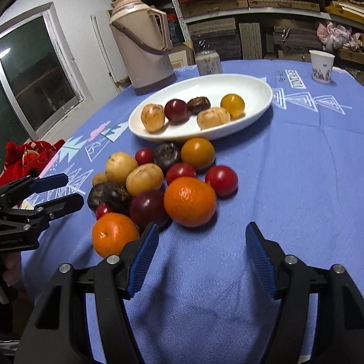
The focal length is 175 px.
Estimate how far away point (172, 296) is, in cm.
11.8
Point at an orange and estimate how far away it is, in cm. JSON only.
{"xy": [190, 200], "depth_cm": 13.5}
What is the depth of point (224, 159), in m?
0.210
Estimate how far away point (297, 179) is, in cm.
16.5
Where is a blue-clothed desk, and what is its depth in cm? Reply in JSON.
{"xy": [331, 179], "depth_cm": 15.1}
